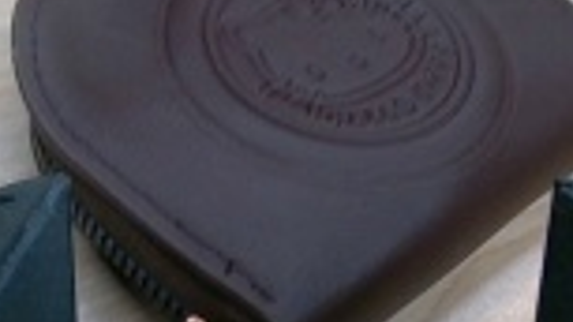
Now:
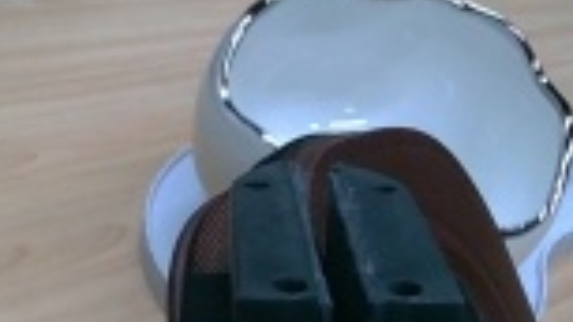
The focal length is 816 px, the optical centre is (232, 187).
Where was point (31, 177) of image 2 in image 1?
out of view
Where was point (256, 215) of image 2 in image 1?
on the gripper
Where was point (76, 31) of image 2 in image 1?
out of view
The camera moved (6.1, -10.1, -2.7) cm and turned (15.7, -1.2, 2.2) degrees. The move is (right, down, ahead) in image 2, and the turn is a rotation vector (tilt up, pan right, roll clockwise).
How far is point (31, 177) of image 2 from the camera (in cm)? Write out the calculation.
In image 1: out of view, so can't triangulate
Estimated depth ≈ 36.7 cm
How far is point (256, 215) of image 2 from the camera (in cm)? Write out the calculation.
In image 1: it moves with the camera, so can't triangulate
Estimated depth ≈ 9.6 cm
